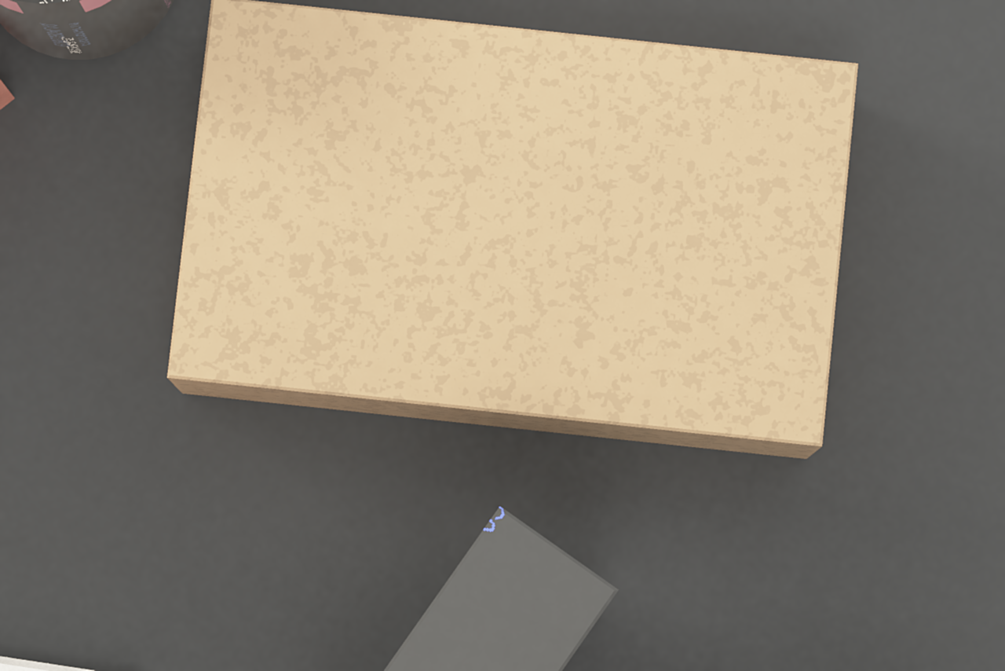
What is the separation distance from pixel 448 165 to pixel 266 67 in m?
0.060

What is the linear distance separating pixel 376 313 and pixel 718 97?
0.384 ft

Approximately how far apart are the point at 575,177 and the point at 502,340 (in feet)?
0.170

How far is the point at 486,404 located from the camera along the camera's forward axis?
94.5cm

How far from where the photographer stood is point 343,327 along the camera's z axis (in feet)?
3.109

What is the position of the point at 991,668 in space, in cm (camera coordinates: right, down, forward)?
(14.6, 9.9, 98.6)

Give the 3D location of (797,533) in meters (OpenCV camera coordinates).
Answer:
(0.089, 0.060, 0.990)

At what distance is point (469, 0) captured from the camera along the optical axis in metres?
1.008

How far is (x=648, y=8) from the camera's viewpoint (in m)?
1.008

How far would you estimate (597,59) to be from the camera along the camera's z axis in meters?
0.957

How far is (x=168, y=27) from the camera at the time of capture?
100.7cm

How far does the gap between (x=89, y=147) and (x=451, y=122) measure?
0.121m

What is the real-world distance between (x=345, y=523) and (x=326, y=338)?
70 mm

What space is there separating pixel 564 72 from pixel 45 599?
0.221 meters

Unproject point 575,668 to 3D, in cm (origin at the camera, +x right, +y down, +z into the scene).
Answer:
(2.2, 9.9, 98.5)

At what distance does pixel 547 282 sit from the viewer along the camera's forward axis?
37.38 inches

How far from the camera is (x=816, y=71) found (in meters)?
0.957

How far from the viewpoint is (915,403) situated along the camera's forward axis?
3.263ft
